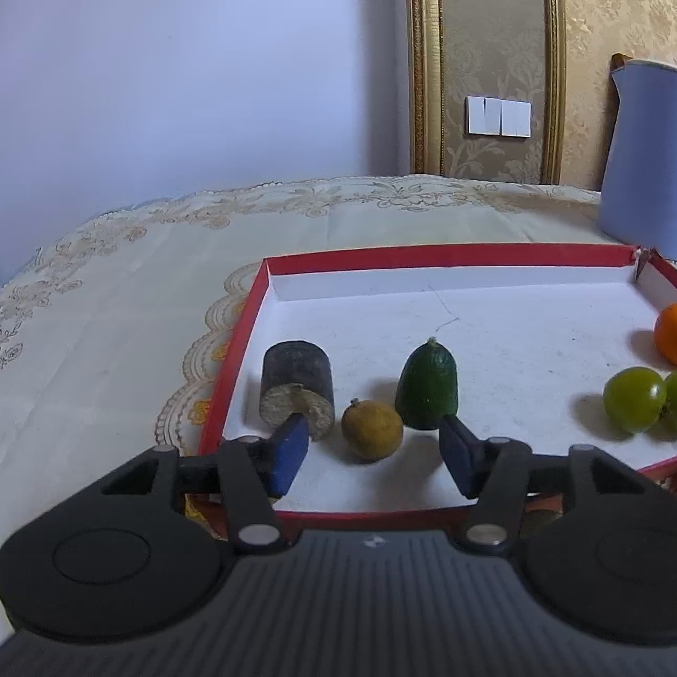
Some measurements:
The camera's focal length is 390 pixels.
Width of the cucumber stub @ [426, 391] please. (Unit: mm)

26 mm

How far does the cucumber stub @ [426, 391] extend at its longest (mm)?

40 mm

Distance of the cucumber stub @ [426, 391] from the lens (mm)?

165 mm

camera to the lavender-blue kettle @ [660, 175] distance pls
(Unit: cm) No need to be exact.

31 cm

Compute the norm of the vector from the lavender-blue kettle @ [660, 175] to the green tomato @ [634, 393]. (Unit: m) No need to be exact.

0.31 m

